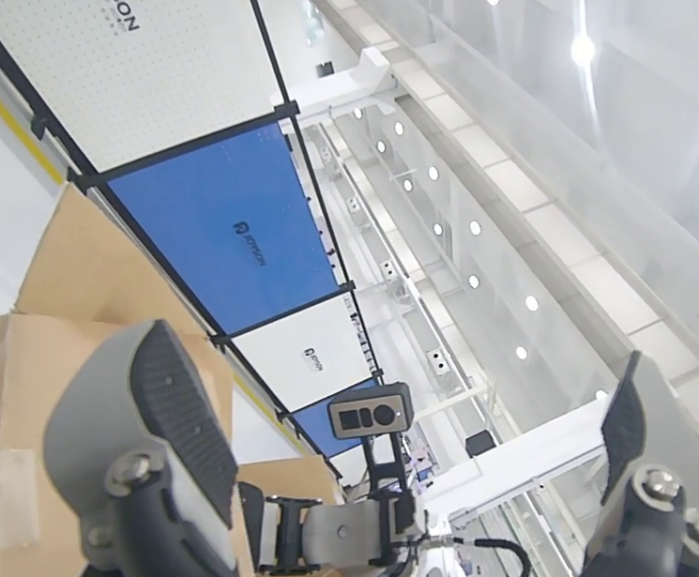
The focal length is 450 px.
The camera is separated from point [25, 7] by 1.89 m.
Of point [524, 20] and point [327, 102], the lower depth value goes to point [524, 20].
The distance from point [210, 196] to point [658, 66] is 4.47 m.
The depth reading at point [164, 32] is 2.08 m.
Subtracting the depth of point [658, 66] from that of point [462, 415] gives 2.97 m.
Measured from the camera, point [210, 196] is 2.66 m away.
